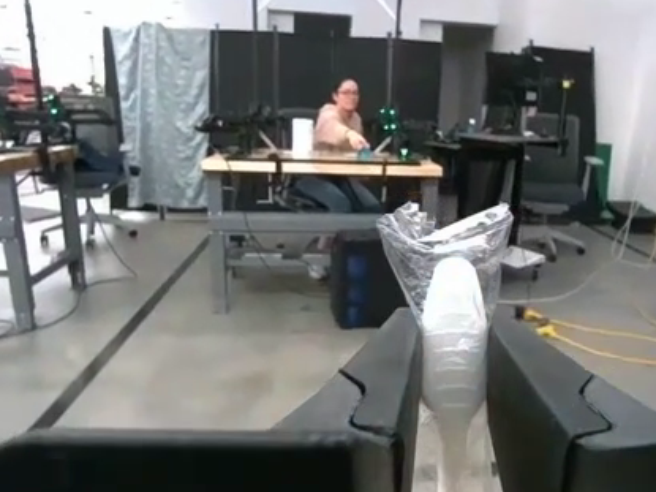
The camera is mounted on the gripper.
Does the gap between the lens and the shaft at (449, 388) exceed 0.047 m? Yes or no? Yes.
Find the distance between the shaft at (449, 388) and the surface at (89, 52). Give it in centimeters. Around 534.0 cm.
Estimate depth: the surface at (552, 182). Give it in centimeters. The depth is 369.1 cm.
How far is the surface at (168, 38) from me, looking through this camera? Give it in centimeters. Roughly 447.2 cm from the viewpoint.
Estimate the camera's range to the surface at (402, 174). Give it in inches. Roughly 102.7 in from the viewpoint.
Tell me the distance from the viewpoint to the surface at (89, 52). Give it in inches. About 185.8 in from the camera.
